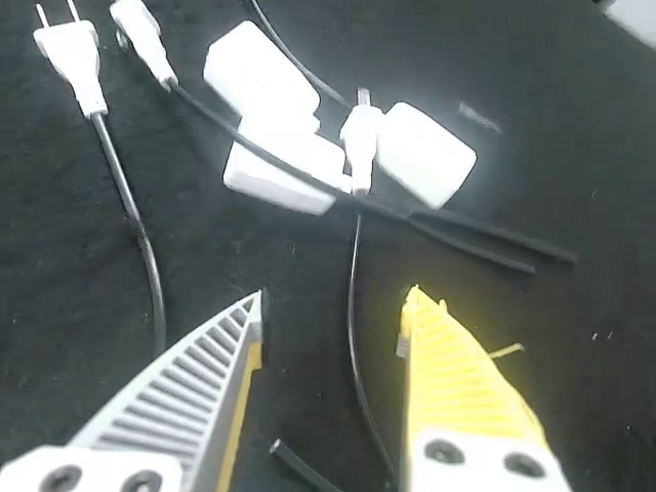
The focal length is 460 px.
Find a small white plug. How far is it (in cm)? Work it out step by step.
Pixel: (135, 21)
Edges: (135, 50), (160, 32)
Size in pixels = sqrt((160 - 135)^2 + (50 - 32)^2) = 31 px
True size ≈ 1.4 cm
Depth = focal length * true size / size in pixels = 460 * 1.4 / 31 = 20.8 cm
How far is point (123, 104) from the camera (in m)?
0.203
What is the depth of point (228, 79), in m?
0.202
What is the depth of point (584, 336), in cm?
23.2
